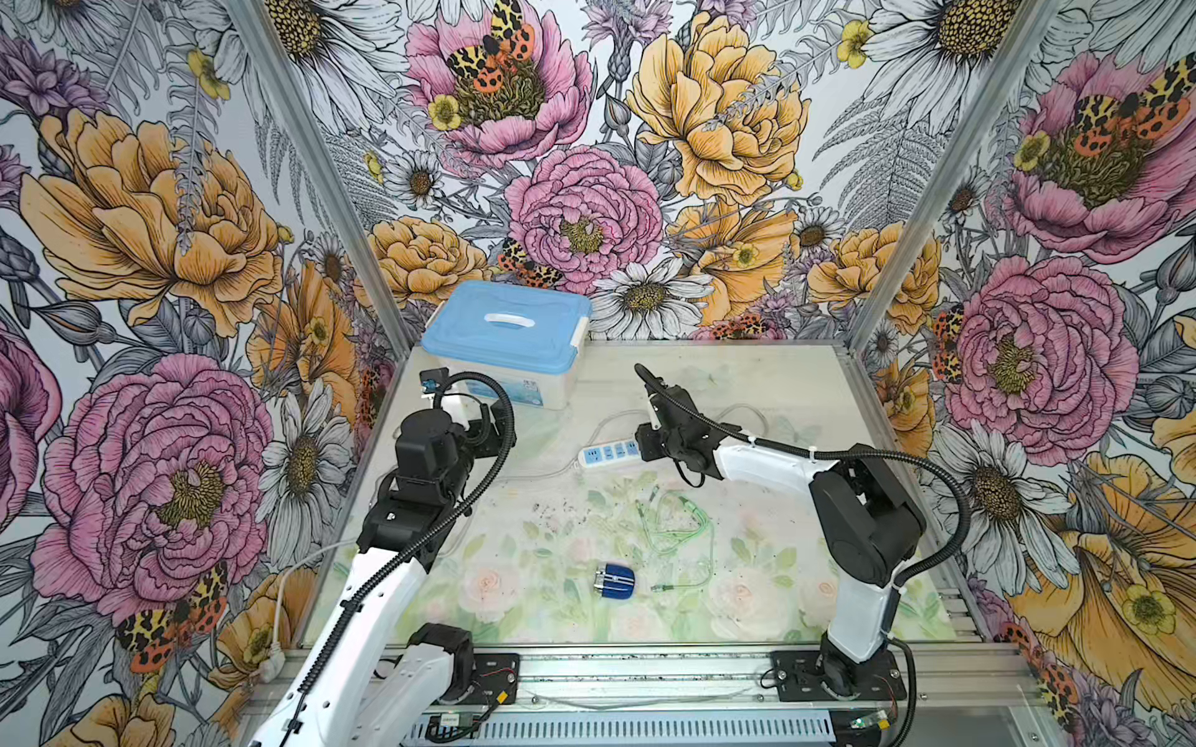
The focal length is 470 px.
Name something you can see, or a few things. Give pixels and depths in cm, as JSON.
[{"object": "green charging cable", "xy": [711, 526], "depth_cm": 92.7}, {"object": "aluminium front rail", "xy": [554, 678], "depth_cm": 76.9}, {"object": "blue electric shaver", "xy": [616, 581], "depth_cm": 82.4}, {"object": "blue lid storage box", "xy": [524, 338], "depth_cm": 101.0}]
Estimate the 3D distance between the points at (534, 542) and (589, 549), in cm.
10.7
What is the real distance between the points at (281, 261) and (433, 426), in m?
0.517
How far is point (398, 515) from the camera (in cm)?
52.3
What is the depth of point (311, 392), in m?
0.892
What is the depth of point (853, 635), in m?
0.619
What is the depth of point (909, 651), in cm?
68.6
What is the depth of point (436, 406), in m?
0.613
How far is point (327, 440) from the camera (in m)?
0.947
